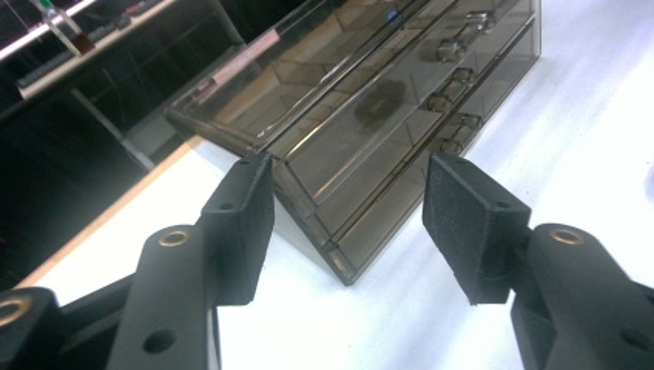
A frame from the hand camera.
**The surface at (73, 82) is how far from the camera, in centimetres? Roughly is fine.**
100 cm.

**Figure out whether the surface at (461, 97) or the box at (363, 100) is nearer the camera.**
The box at (363, 100).

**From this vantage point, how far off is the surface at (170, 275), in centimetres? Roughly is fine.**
6 cm.

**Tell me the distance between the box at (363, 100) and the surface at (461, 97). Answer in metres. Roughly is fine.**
0.09 m.

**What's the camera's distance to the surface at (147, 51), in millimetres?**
1718 mm.

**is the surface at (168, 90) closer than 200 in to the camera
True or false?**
True.

